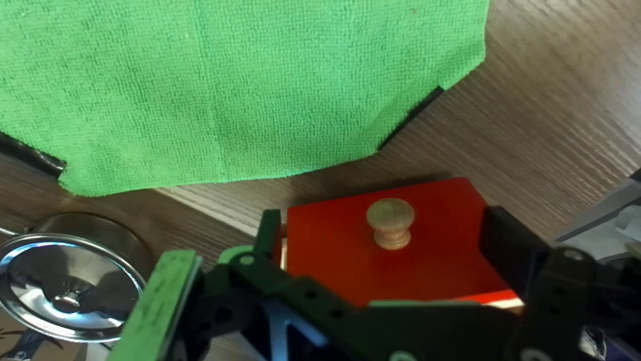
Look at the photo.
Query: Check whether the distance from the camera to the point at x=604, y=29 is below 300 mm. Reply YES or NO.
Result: YES
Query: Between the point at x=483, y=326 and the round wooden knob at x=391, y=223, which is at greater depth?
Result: the round wooden knob at x=391, y=223
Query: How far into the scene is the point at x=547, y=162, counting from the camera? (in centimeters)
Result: 23.9 cm
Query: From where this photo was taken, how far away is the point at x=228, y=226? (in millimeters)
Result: 256 mm
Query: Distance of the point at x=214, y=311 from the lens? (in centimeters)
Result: 11.2 cm
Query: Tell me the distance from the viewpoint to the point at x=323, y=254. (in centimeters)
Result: 18.3 cm
